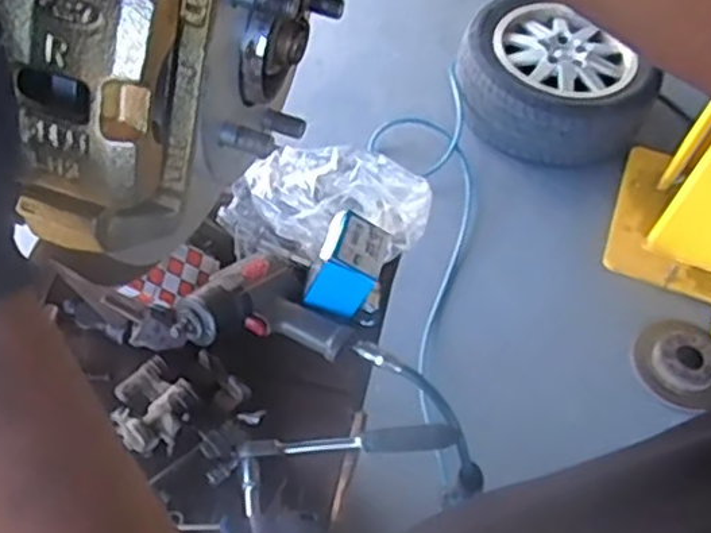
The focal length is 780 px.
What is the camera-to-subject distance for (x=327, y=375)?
36.10 inches

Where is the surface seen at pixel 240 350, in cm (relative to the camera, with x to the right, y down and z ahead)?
(-14.0, 10.1, 91.3)

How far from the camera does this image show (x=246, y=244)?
40.32 inches

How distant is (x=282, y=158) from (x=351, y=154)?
9.9 cm

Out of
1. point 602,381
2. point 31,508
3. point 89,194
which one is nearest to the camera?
point 31,508

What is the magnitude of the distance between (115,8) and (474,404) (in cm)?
180.5

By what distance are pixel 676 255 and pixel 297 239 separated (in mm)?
1500

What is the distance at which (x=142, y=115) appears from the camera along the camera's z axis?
11.14 inches

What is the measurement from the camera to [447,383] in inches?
77.82

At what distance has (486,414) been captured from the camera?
196.1cm

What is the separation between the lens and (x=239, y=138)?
37.8 cm

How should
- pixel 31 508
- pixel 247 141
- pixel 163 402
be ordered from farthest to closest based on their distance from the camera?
1. pixel 163 402
2. pixel 247 141
3. pixel 31 508

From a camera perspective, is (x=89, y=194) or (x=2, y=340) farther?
(x=89, y=194)

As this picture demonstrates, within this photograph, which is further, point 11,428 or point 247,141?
point 247,141

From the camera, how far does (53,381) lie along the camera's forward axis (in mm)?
261

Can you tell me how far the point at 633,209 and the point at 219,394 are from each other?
5.613ft

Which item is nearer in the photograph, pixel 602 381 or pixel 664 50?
pixel 664 50

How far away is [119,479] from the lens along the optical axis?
0.274 metres

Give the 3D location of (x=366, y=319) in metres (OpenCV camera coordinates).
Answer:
(0.009, 0.071, 1.006)

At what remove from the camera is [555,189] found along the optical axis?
232.7cm

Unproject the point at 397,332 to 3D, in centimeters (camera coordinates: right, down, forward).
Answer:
(9.5, 17.0, 195.0)

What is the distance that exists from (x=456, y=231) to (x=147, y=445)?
1.461 m

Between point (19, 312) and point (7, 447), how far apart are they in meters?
0.049
